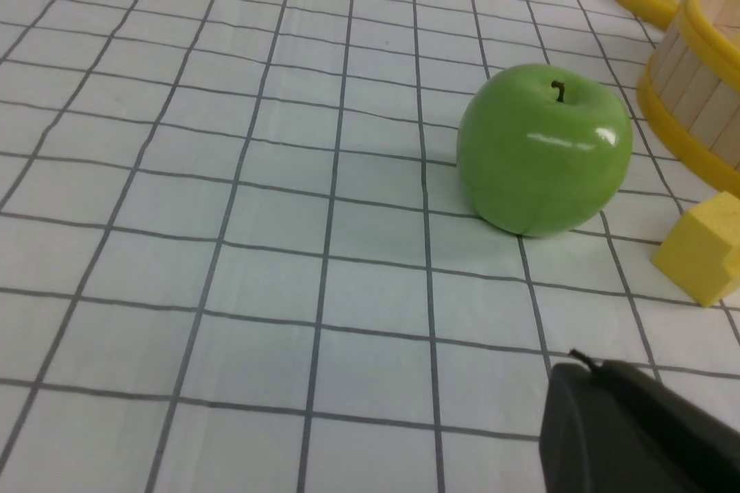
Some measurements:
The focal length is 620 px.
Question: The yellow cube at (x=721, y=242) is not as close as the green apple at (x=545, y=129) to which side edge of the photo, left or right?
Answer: left

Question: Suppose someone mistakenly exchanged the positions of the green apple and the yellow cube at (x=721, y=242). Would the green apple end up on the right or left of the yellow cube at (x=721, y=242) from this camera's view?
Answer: right

